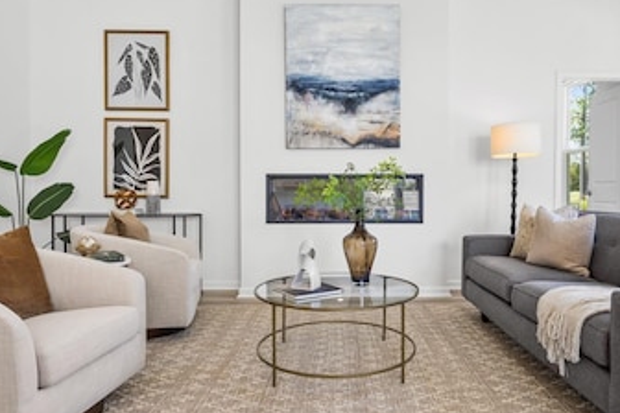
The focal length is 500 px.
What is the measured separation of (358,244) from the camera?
8.92 ft

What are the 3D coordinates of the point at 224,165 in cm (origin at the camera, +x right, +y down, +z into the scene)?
(-78, -39, 476)

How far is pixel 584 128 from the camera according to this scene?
5215 millimetres

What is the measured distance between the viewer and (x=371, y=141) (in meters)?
4.38

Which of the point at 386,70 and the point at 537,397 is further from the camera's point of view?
the point at 386,70

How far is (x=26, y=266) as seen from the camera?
224 centimetres

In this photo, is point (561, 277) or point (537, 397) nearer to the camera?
point (537, 397)

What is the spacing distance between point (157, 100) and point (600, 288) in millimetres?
3957

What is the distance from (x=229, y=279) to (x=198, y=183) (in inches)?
37.2

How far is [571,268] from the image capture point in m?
3.01

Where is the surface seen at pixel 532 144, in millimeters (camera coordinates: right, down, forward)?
(1878, -519, 4081)

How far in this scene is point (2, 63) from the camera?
4433 millimetres

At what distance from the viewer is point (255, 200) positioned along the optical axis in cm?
446

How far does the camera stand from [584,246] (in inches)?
121

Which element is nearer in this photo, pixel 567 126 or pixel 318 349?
pixel 318 349

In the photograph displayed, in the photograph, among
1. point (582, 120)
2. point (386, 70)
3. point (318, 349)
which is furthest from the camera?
point (582, 120)

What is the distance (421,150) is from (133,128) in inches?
105

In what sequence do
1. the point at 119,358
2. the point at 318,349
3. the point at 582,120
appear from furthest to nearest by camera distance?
the point at 582,120 → the point at 318,349 → the point at 119,358

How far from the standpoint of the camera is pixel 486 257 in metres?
3.48

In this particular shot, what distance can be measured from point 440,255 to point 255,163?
1.83 meters

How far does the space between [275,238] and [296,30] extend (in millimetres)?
1832

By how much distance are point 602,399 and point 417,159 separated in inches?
112

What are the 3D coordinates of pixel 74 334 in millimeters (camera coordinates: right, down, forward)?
(-842, 464, 1886)
